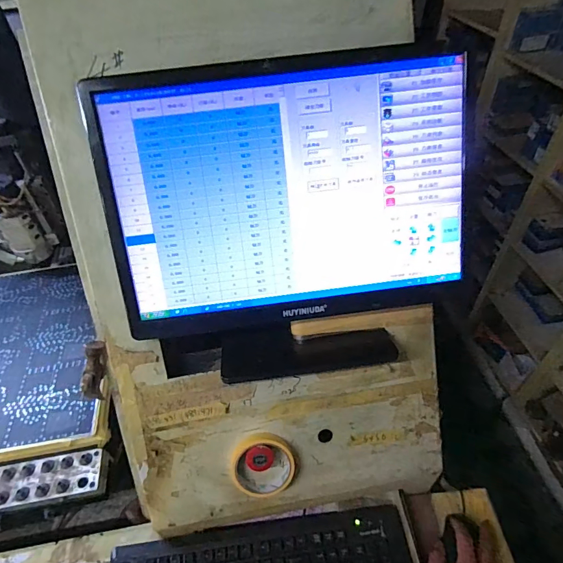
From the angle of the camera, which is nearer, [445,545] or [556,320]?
[445,545]

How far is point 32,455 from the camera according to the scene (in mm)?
705

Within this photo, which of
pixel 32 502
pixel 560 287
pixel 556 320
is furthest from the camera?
pixel 556 320

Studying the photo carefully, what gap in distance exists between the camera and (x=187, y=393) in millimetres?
538

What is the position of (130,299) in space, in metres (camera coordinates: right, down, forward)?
(-0.187, 0.023, 0.483)

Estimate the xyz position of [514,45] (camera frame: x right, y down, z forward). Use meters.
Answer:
(0.815, -0.823, 1.474)

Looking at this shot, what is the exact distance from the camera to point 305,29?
1.592ft

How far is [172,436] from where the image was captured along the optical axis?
545mm

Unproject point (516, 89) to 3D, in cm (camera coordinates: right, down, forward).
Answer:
(85.9, -69.8, 152.9)

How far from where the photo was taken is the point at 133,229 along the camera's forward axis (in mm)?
465

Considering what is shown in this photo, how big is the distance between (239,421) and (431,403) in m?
0.284

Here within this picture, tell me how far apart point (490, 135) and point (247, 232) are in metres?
1.496

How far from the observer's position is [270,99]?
0.457 meters

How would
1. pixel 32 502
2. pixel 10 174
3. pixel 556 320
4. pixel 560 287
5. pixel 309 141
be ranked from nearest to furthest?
pixel 309 141 < pixel 32 502 < pixel 10 174 < pixel 560 287 < pixel 556 320

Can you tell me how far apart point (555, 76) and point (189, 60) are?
1.498 meters

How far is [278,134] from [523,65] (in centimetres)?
146.0

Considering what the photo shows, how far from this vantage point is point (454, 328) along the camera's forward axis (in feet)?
6.235

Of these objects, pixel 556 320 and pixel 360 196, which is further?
pixel 556 320

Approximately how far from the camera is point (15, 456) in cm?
70.5

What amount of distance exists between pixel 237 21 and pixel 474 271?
5.306ft

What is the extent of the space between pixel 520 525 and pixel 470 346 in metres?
0.724

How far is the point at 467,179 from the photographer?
5.729 feet
